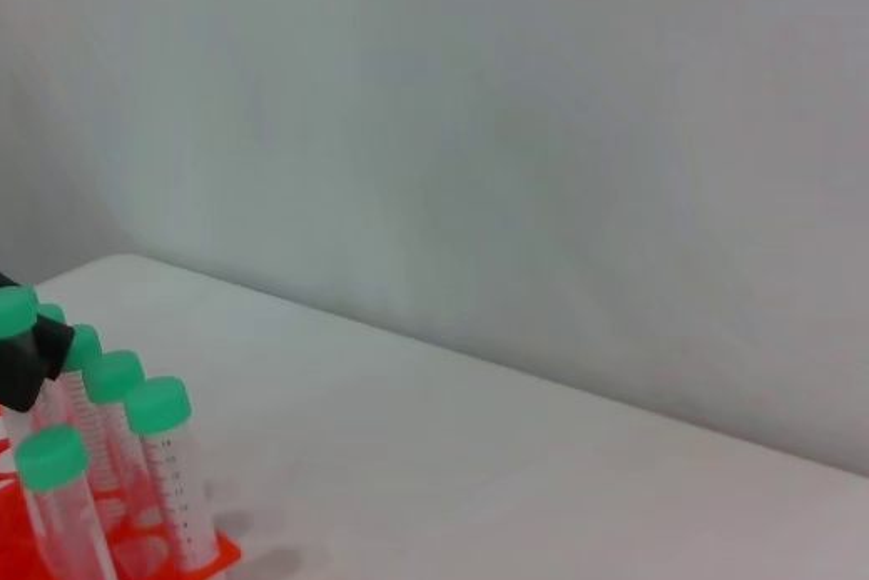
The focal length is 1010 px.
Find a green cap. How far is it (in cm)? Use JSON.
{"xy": [50, 457], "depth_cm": 32.0}
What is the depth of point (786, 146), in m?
0.41
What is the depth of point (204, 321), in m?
0.67
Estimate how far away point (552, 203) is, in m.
0.49
